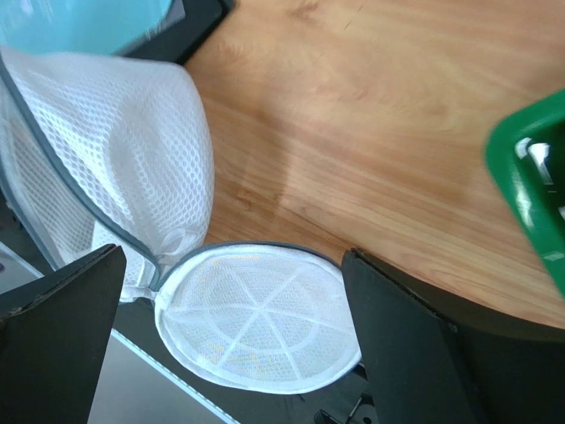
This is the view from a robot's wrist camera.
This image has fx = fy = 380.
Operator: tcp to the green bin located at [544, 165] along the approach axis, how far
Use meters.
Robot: 0.066m
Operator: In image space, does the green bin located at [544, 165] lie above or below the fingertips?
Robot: above
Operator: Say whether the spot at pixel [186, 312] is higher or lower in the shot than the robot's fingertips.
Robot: lower
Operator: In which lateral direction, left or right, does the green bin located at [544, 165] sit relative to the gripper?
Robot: right
